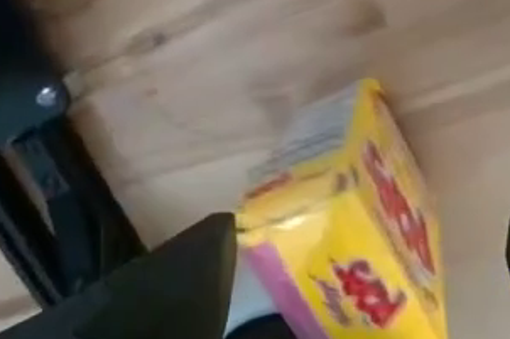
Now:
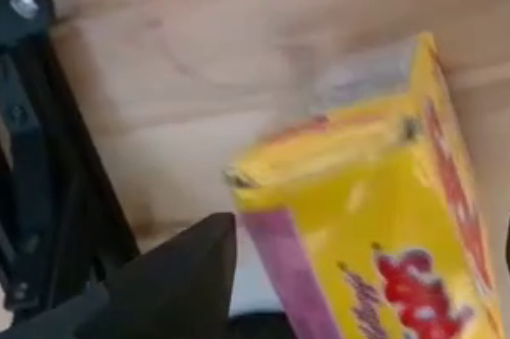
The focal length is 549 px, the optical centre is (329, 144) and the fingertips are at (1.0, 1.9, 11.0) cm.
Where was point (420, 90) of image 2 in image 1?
[359, 136]
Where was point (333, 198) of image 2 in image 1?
[299, 231]
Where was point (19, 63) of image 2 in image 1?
[45, 138]
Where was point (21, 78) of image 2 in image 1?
[48, 150]
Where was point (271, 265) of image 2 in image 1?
[266, 282]
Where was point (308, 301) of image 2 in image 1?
[294, 302]
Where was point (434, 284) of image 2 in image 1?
[375, 280]
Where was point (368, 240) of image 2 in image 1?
[327, 257]
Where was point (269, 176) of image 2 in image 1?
[254, 221]
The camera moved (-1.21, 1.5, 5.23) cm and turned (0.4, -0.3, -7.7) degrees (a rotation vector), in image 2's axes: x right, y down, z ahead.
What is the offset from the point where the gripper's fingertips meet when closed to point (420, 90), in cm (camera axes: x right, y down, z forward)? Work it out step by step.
In image 1: (359, 136)
Lens distortion: small
With the camera's turn undone = (359, 136) rotated by (-0.4, 0.3, 7.7) degrees = (362, 144)
Parallax in x = 362 - 420 = -58 px
Pixels from centre = 362 - 329 = 33 px
Depth = (focal length * move right - pixels from centre * move ahead) / parallax = (549 * (-1.21) - 33 * 5.23) / (-58) = (-664.29 - 172.59) / (-58) = -836.88 / (-58) = 14.4 cm
Right of the camera = (x - centre x) * depth / focal length = (420 - 329) * 14.4 / 549 = 2.4 cm
Down from the camera = (y - centre y) * depth / focal length = (90 - 144) * 14.4 / 549 = -1.4 cm
From the fingertips = (right, down, depth) - fingertips = (2.4, -1.4, 14.4) - (1.0, 1.9, 11.0) = (1.4, -3.3, 3.4) cm
Would closing now pinch that exact spot? no
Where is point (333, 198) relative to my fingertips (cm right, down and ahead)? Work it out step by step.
In image 1: (299, 231)
Lens distortion: small
With the camera's turn undone = (299, 231) rotated by (-0.4, 0.3, 7.7) degrees = (290, 230)
Parallax in x = 290 - 333 = -43 px
Pixels from centre = 290 - 329 = -39 px
Depth = (focal length * move right - pixels from centre * move ahead) / parallax = (549 * (-1.21) - (-39) * 5.23) / (-43) = (-664.29 - (-203.97)) / (-43) = -460.32 / (-43) = 10.7 cm
Right of the camera = (x - centre x) * depth / focal length = (333 - 329) * 10.7 / 549 = 0.1 cm
Down from the camera = (y - centre y) * depth / focal length = (198 - 144) * 10.7 / 549 = 1.1 cm
From the fingertips = (right, down, depth) - fingertips = (0.1, 1.1, 10.7) - (1.0, 1.9, 11.0) = (-0.9, -0.8, -0.3) cm
Would closing now pinch that exact spot? yes
